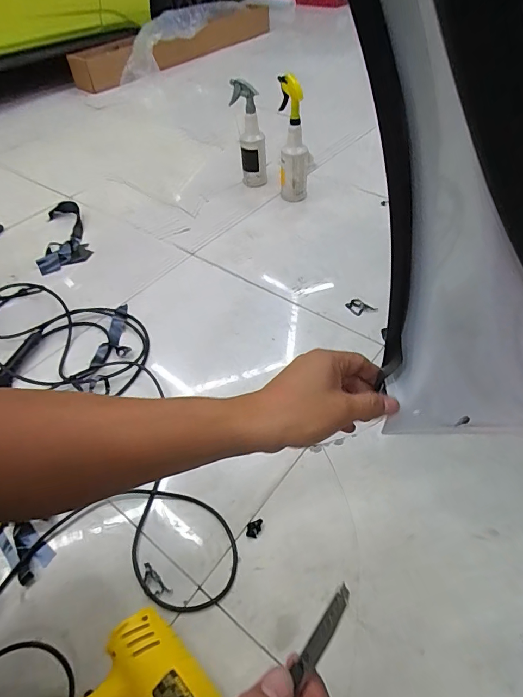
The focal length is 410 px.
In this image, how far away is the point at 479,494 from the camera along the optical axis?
0.684 m

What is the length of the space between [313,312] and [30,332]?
2.275ft

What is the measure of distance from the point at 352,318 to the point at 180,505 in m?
0.594

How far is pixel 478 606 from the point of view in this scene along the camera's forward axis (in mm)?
586

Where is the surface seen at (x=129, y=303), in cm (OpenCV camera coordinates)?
(-34.7, -12.0, 108.5)

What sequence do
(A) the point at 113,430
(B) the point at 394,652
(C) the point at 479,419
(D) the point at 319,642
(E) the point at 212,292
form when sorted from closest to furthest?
(D) the point at 319,642 < (A) the point at 113,430 < (C) the point at 479,419 < (B) the point at 394,652 < (E) the point at 212,292

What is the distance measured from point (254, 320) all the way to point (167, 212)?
60.6cm

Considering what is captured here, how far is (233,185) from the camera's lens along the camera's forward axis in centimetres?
145.2

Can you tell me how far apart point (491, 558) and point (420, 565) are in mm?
108

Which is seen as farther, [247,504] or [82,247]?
[82,247]

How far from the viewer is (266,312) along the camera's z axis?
101.4cm

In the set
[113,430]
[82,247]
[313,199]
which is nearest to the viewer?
[113,430]

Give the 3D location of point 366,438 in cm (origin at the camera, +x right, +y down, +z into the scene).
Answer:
(19.6, 16.8, 77.0)

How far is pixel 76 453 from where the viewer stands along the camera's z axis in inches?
11.53

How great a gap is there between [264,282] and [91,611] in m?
0.780

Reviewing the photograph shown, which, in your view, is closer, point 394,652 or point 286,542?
point 394,652

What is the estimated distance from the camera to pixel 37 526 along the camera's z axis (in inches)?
27.30

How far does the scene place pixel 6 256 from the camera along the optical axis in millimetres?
1238

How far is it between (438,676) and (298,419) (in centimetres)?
49.1

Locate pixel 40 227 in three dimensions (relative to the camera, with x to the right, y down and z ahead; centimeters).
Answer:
(-75.3, -41.2, 140.4)

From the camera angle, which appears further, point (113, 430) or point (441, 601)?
point (441, 601)

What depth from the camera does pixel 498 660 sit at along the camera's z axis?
1.790 ft

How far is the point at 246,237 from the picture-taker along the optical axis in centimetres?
124.1
